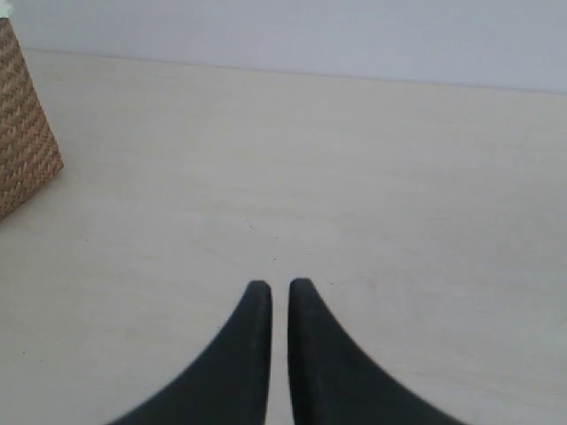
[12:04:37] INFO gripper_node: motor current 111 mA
Judging from the image, how far is the spot at <553, 36> from the point at <21, 150>? Use cm. A rough figure will do. Leave out the unit.
62
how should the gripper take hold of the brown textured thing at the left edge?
move left until more of it is in view, then close gently on its side so it doesn't get crushed or tipped.
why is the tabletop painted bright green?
it isn't green, the tabletop is a pale beige or greyish colour.
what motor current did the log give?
111 mA
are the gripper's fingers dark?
yes, they're black
